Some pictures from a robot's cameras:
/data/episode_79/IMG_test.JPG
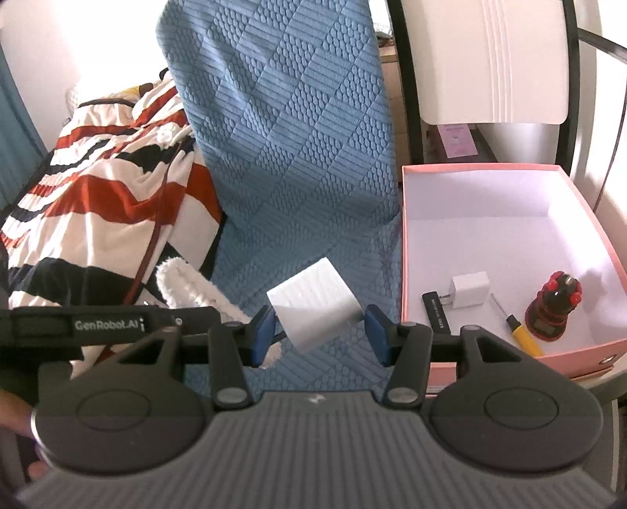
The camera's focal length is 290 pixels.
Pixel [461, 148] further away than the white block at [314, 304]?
Yes
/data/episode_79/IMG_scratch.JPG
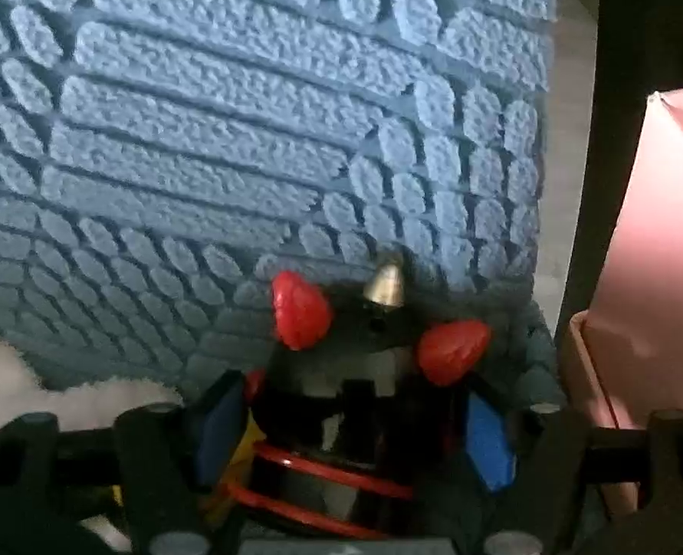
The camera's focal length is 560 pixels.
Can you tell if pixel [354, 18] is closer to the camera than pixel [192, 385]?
Yes
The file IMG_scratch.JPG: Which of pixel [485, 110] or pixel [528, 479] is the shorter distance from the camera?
Pixel [528, 479]
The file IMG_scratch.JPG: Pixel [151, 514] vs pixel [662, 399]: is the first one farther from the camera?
No
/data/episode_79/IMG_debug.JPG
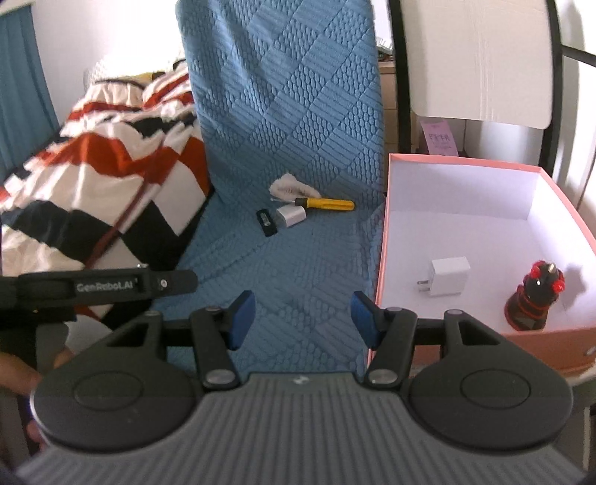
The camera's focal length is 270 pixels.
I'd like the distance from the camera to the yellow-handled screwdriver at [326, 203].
Around 51.8 cm
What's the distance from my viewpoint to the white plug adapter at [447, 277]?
Around 31.4 cm
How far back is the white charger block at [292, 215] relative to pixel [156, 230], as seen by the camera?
Around 7.9 cm
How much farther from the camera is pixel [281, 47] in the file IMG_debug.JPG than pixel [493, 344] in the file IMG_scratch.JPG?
21.3 cm
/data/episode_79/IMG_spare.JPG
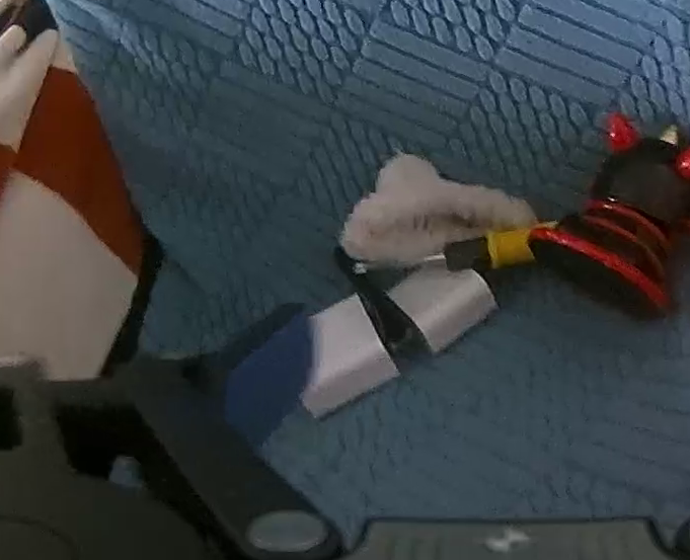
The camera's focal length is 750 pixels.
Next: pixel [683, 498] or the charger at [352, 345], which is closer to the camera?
Pixel [683, 498]
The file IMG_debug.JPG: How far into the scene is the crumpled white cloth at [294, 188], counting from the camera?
Around 51.4 cm
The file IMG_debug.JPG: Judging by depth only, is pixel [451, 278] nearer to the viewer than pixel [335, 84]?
Yes
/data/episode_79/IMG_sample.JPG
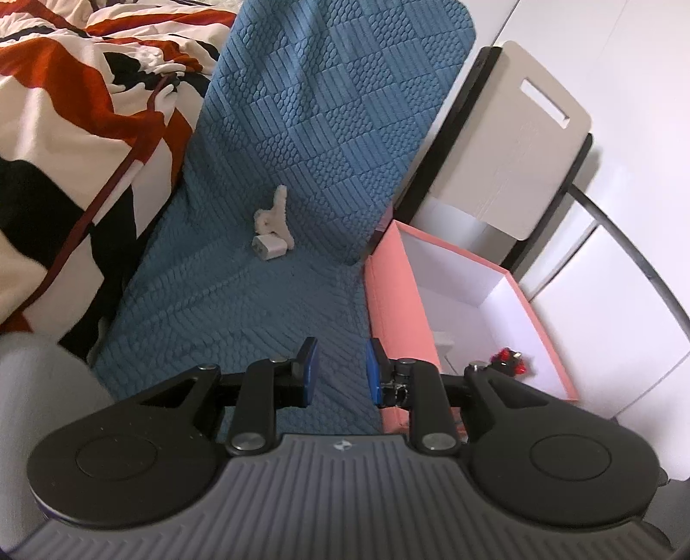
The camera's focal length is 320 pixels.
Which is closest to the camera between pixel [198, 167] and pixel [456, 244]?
Pixel [198, 167]
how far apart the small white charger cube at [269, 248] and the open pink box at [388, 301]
Around 20.7 cm
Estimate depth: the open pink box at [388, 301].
Around 47.6 cm
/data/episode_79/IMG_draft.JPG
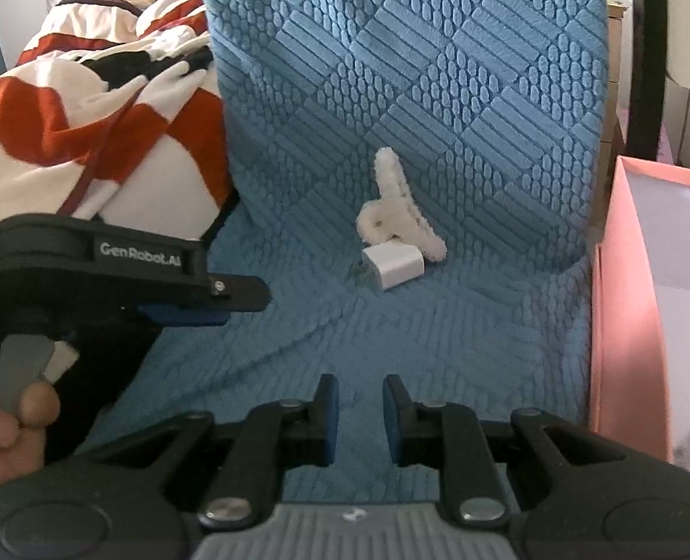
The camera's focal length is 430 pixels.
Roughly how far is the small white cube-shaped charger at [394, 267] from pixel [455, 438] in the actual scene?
Around 29.7 cm
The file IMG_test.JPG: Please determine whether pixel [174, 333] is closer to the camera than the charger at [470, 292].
Yes
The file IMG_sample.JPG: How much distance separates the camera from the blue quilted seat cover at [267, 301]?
Around 45.7 cm
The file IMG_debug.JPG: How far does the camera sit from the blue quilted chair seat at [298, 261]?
Around 44.3 cm
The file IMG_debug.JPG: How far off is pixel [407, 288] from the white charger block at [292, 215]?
Around 25.3 cm
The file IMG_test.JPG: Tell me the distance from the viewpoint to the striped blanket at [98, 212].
Around 43.1 cm
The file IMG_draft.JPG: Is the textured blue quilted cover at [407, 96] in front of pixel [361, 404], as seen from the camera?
No
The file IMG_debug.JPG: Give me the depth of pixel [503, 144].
Around 78.7 cm
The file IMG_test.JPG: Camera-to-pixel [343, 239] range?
Around 53.6 cm
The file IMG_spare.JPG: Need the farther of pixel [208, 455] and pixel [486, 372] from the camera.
Pixel [486, 372]
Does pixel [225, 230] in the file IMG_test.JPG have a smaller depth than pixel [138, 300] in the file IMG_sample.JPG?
No
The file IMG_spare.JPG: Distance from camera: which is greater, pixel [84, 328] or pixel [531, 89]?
Pixel [84, 328]
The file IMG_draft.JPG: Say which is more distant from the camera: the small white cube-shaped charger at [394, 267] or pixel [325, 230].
Pixel [325, 230]
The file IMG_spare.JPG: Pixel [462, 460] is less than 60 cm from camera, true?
Yes
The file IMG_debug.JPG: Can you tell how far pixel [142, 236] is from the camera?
Around 40.4 cm
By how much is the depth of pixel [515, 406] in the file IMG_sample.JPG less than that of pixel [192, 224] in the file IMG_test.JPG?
43.8 cm
